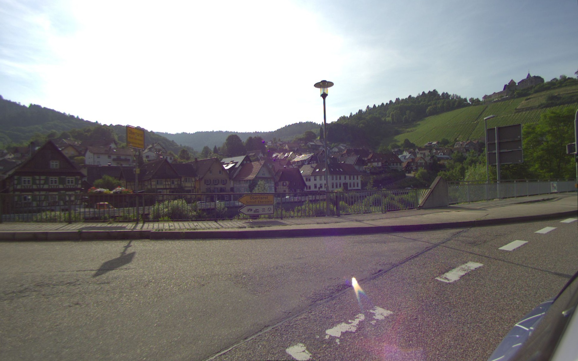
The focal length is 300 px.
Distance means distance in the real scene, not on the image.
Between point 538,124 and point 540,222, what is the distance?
126 ft

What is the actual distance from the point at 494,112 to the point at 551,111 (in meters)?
28.3

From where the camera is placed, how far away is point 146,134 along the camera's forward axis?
993 cm

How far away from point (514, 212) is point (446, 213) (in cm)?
271

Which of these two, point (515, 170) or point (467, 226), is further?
point (515, 170)

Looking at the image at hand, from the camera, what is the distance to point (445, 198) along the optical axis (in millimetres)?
14469

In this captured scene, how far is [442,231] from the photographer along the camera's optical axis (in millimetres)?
8354

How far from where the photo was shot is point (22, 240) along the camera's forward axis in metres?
7.61

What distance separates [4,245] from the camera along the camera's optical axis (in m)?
7.06

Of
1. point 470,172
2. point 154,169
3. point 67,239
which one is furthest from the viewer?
point 154,169

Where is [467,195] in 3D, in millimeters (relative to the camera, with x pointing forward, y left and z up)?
(15935, -9726, -976)

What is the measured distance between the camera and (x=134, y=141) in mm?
9482

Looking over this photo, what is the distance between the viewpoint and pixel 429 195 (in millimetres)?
13767

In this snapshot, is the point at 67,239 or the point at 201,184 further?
the point at 201,184

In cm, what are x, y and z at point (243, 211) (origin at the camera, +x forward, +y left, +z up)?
(1004, 139, -110)

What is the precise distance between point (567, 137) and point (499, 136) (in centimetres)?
2901

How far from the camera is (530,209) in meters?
12.1

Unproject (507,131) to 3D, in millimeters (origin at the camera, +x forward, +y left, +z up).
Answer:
(19051, -14178, 2815)

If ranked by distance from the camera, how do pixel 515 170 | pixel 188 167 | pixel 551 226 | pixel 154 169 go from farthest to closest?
1. pixel 188 167
2. pixel 154 169
3. pixel 515 170
4. pixel 551 226

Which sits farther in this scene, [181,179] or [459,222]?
[181,179]

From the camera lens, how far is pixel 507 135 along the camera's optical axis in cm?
1905

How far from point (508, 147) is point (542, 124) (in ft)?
95.8

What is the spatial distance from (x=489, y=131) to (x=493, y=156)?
7.44 ft
